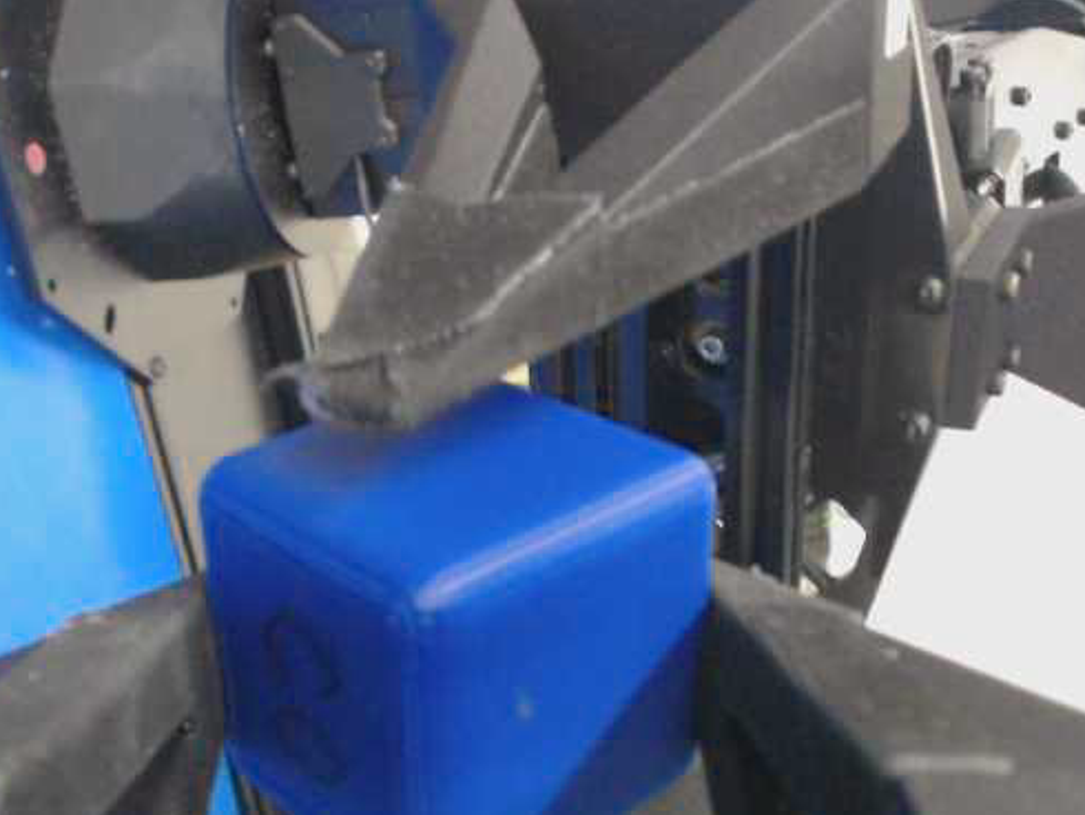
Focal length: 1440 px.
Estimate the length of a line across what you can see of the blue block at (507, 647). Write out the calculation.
Actual span ≈ 4.8 cm
Opposite edges: (230, 687), (699, 621)
Apparent span = √((699 - 230)² + (687 - 621)²) = 474 px
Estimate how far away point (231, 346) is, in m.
0.679
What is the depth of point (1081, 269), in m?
0.219
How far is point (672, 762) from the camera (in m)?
0.147
